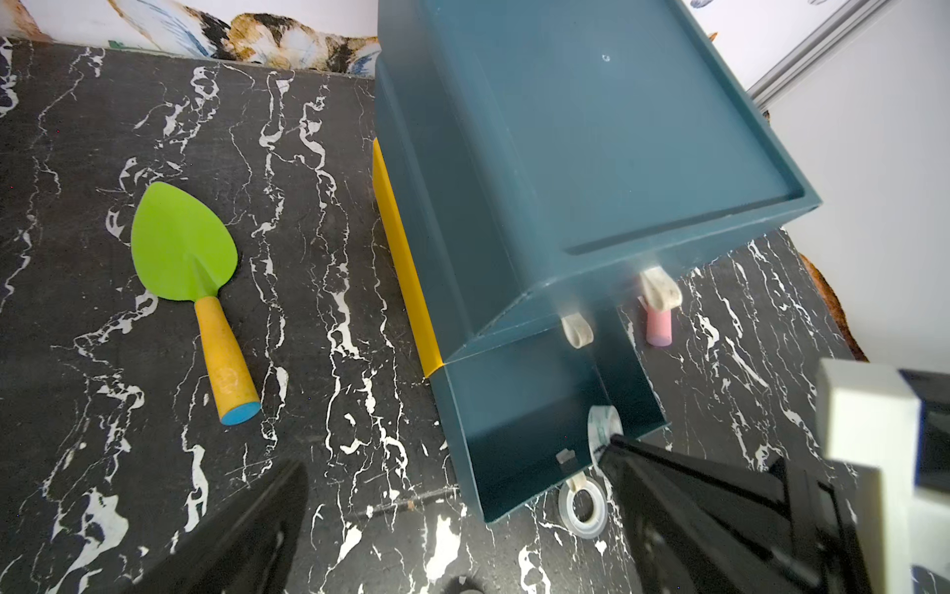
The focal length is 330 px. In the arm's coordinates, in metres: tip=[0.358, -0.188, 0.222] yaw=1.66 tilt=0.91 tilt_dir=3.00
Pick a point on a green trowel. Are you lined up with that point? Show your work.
Green trowel: pixel (185, 241)
Where the gripper would land, going straight down: (393, 455)
Error right in the image ≈ -0.191 m
Error up in the image ≈ 0.160 m
Image right, in the arm's axes = (cos(yaw), sin(yaw)) = (cos(1.66), sin(1.66)) = (-0.089, 0.996)
Image up, in the arm's axes = (-sin(yaw), cos(yaw)) = (-0.996, -0.089)
Move = error right × image right + error up × image up = -0.191 × (-0.089, 0.996) + 0.160 × (-0.996, -0.089) = (-0.142, -0.204) m
Goal = tip + move = (0.358, -0.188) + (-0.142, -0.204) = (0.216, -0.392) m
Length of the move = √((-0.142)² + (-0.204)²) = 0.249 m
Lined up (within 0.02 m)? 0.249 ≥ 0.02, so no
